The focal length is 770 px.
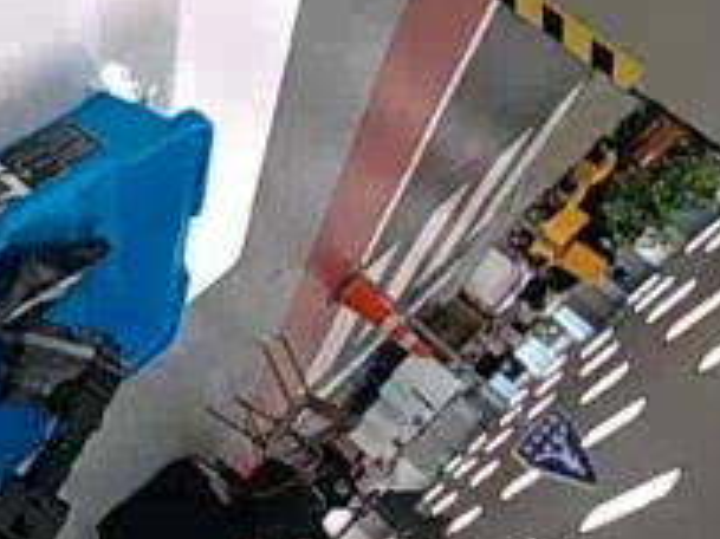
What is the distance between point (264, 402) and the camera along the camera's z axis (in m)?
5.827

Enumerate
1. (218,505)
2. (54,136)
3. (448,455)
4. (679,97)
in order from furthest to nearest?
(448,455) → (218,505) → (679,97) → (54,136)

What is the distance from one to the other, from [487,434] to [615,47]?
26.145ft

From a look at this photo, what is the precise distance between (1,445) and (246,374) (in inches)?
175.60

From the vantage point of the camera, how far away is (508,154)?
6.548m

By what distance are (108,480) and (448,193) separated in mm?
3177

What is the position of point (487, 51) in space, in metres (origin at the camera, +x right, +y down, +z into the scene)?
(0.623, -1.110, 4.137)

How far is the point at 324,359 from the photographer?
6479mm

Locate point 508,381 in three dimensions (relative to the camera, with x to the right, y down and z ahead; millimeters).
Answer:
(1846, 1444, 10336)

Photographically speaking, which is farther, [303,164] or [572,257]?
[572,257]

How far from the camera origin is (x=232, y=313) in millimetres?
3883

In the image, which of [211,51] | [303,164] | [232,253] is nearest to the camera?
[211,51]

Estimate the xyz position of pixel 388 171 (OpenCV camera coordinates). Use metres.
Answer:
(0.135, -0.531, 4.325)

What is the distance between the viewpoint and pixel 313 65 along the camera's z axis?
8.709 feet

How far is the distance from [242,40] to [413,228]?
204.45 inches

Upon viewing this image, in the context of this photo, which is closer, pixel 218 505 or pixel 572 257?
pixel 218 505

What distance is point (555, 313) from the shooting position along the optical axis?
35.268 ft

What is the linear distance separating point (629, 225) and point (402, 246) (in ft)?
20.132

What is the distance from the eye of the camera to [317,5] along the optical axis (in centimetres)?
238.2

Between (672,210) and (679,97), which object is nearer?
(679,97)

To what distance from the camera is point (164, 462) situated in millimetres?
4887

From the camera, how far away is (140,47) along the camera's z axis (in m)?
0.498

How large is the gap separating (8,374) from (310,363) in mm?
5653
